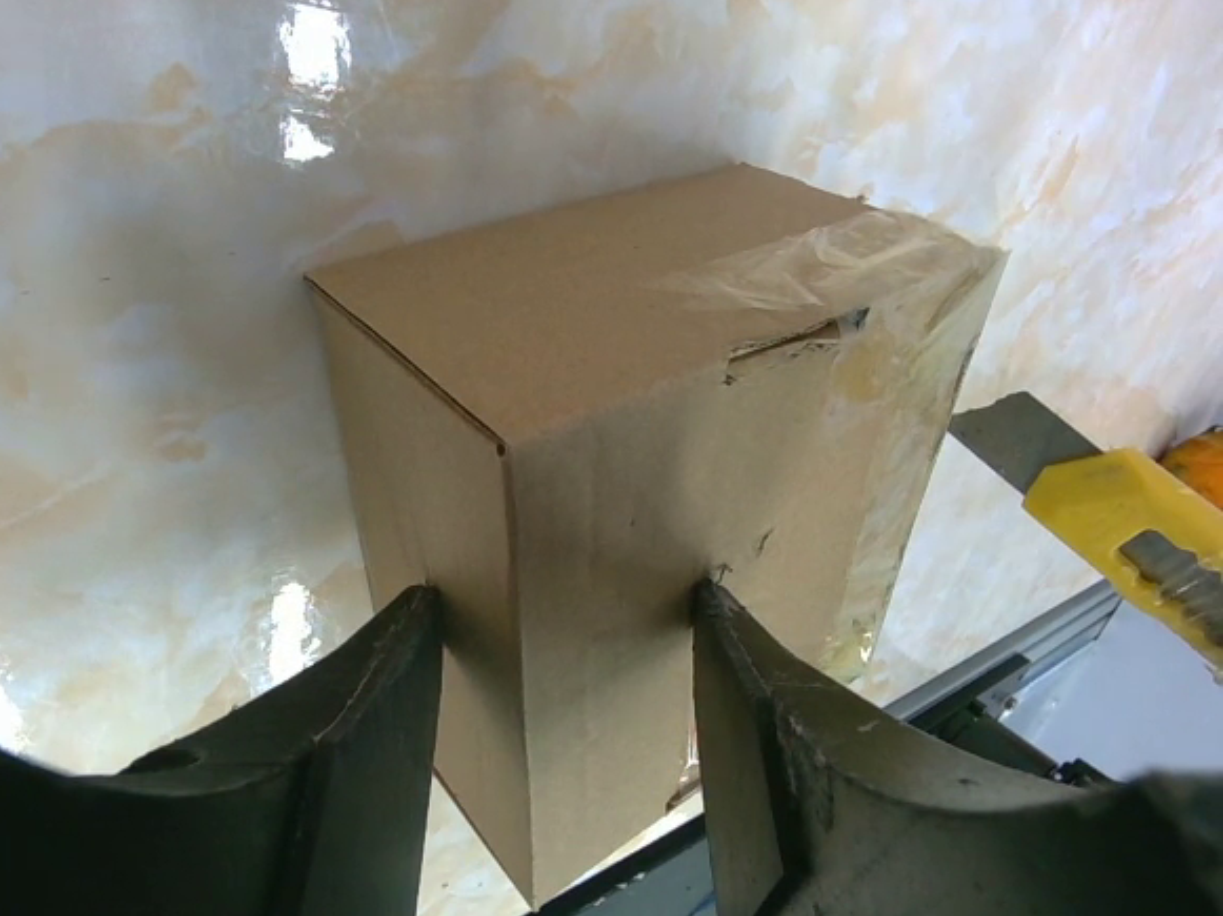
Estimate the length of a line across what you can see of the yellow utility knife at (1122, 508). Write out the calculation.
True size ≈ 2.1 cm
Opposite edges: (1082, 555), (1158, 468)
Apparent size = √((1158 − 1082)² + (555 − 468)²) = 116 px
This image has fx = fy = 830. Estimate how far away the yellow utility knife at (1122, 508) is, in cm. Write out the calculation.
Distance = focal length × true size / apparent size = 830 × 2.1 / 116 = 15.0 cm
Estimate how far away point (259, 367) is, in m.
0.135
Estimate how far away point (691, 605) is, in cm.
13.8
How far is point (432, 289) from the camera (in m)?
0.126
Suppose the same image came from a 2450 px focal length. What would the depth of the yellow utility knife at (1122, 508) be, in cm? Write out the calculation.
Distance = focal length × true size / apparent size = 2450 × 2.1 / 116 = 44.4 cm
